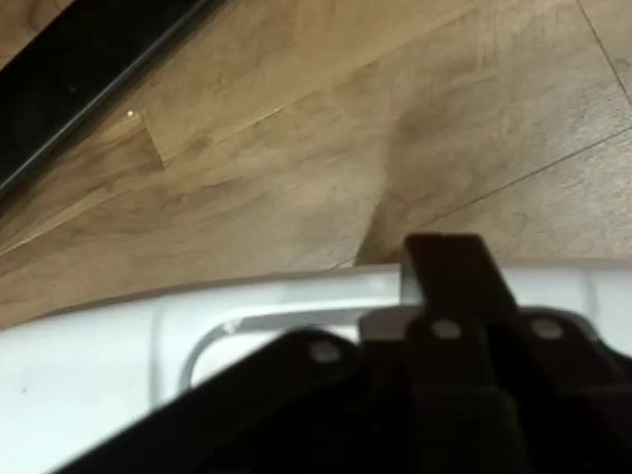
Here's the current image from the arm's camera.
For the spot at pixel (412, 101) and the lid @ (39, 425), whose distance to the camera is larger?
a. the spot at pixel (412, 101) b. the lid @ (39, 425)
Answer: a
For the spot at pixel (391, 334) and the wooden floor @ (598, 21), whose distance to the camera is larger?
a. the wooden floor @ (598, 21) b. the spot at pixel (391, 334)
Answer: a
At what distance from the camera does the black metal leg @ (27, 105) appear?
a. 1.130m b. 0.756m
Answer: b
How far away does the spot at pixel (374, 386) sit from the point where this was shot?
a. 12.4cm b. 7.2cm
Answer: a
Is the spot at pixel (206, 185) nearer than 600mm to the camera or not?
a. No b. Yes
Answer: a
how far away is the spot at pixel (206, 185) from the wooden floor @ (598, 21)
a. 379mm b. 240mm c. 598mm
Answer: a
